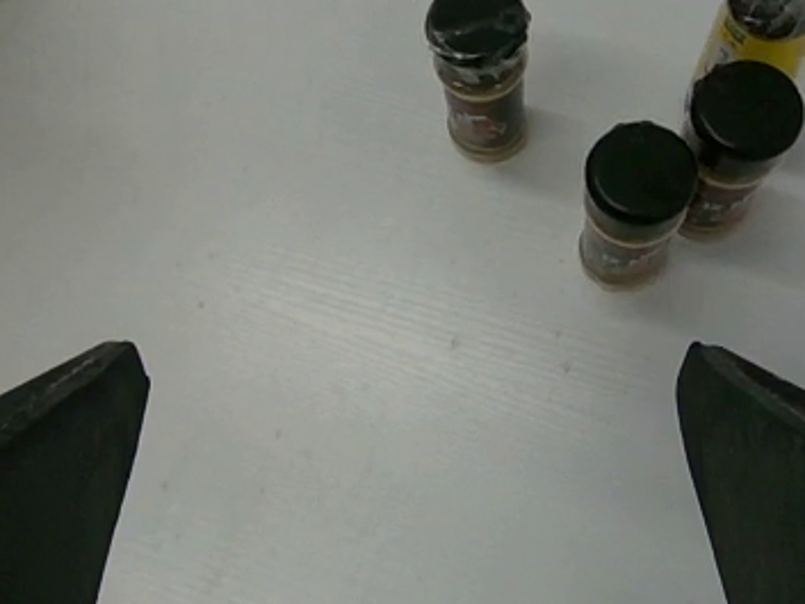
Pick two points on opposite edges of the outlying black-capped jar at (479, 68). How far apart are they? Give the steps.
Physical size ~ 3.7 cm
Endpoints: (437, 67), (523, 71)
Apparent size = sqrt((523 - 437)**2 + (71 - 67)**2) = 86 px
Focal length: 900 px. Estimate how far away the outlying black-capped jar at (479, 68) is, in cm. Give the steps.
Depth = focal length * physical size / apparent size = 900 * 3.7 / 86 = 38.7 cm
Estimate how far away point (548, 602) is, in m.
0.38
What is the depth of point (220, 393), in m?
0.43
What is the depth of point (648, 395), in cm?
40.4
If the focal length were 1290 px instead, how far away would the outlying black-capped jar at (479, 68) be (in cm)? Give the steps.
Depth = focal length * physical size / apparent size = 1290 * 3.7 / 86 = 55.5 cm
